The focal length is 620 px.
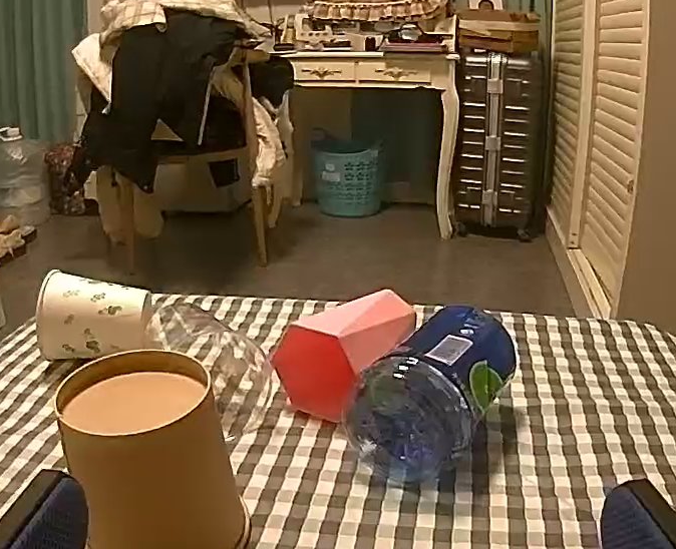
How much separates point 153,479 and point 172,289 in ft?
5.563

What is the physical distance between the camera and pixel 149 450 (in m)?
0.225

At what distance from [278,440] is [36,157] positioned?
2624 millimetres

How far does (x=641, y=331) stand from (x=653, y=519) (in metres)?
0.437

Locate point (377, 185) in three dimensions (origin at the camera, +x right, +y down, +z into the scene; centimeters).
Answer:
(16.2, -36.5, 252.8)

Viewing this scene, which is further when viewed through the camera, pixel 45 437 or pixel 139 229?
pixel 139 229

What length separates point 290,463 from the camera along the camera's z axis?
0.333 meters

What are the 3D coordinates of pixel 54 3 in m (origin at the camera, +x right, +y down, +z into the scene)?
(-1.493, -1.444, 2.803)

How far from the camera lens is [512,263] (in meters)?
2.055

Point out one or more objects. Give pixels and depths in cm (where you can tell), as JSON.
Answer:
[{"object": "clear cup", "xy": [215, 365]}, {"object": "pink box", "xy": [340, 352], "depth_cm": 35.3}, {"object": "blue water bottle", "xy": [428, 395]}]

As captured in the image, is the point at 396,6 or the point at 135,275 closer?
the point at 135,275

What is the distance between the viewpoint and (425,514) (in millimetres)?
290

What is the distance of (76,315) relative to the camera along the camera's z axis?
0.415 metres

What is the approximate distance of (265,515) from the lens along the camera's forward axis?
0.962ft

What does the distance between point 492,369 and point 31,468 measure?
27.6 cm

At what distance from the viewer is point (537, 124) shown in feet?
6.890

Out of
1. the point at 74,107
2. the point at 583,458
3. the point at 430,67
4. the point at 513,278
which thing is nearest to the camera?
the point at 583,458

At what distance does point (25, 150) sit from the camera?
2.466 metres
